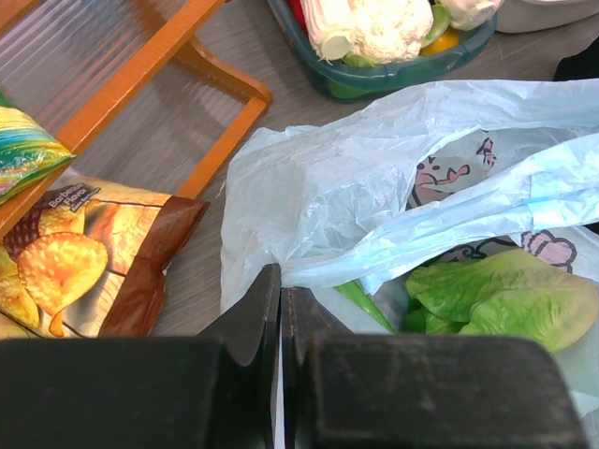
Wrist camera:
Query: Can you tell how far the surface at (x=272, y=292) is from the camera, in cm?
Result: ~11.3 cm
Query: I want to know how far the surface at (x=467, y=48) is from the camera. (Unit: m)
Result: ~0.454 m
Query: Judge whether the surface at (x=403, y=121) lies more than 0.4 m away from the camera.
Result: no
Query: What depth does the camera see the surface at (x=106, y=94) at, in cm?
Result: ~29.8 cm
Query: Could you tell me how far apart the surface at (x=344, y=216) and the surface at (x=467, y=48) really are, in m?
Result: ~0.398 m
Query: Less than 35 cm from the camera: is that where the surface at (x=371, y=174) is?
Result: yes
